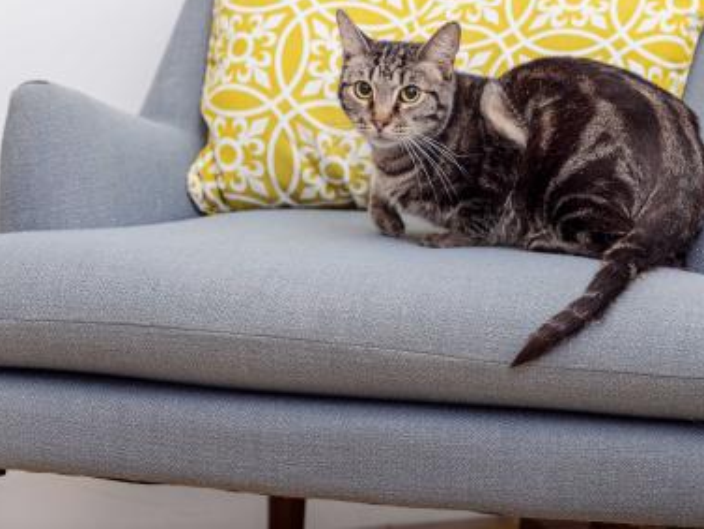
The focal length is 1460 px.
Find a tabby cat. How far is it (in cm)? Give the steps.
Position in the image: (531, 161)
Endpoints: (340, 90), (699, 225)
Span in the image = sqrt((699 - 340)^2 + (225 - 90)^2) = 384 px
Actual span ≈ 31.7 cm
Distance from the camera = focal length * actual span / span in the image = 1460 * 31.7 / 384 = 120.5 cm
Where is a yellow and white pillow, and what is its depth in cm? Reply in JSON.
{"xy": [398, 2], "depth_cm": 139.3}
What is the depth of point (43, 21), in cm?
157.0
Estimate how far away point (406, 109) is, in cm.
121.8
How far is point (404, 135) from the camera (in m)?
1.220
